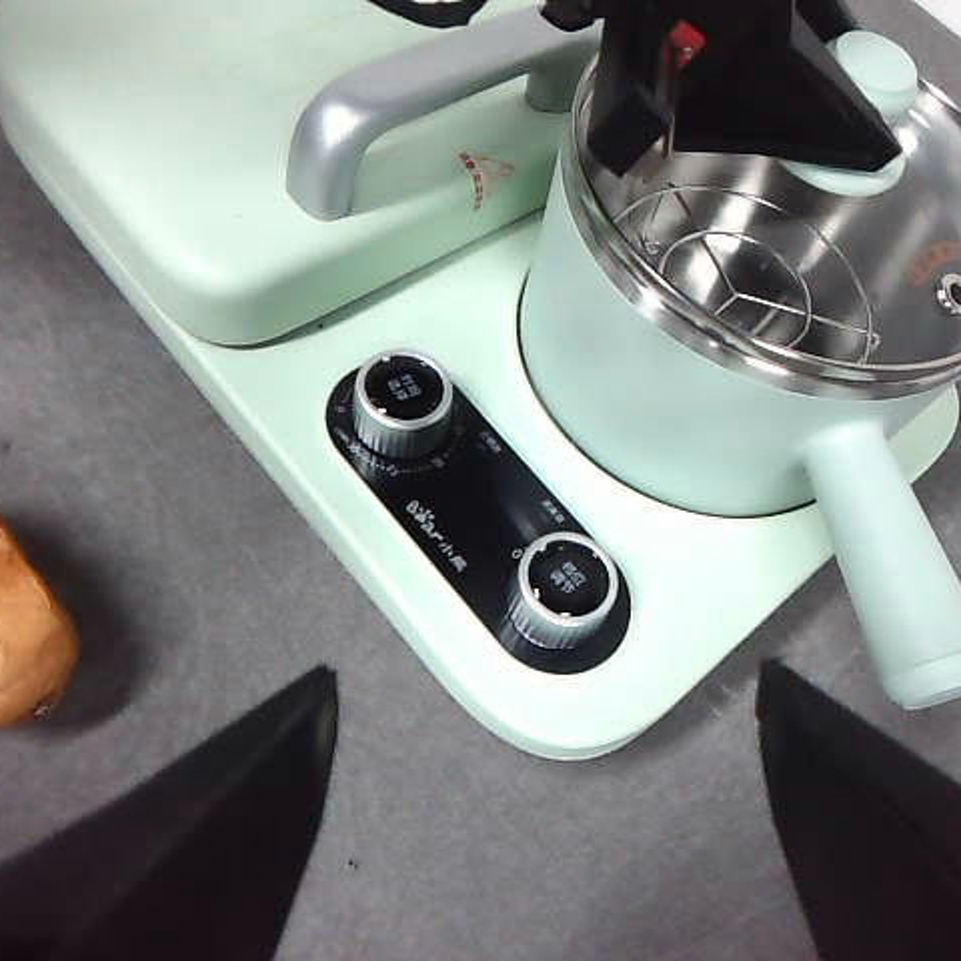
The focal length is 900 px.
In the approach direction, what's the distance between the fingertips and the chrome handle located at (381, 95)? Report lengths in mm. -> Around 219 mm
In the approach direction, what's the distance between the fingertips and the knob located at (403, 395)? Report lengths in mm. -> Around 190 mm
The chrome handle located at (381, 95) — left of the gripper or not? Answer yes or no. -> Yes
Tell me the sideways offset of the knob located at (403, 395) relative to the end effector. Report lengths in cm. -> Left: 4.9 cm
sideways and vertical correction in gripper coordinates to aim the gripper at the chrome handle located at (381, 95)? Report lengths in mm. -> Left: 55 mm, up: 82 mm
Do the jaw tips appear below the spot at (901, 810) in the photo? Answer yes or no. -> No
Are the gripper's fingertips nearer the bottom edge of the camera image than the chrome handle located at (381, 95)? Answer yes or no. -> Yes
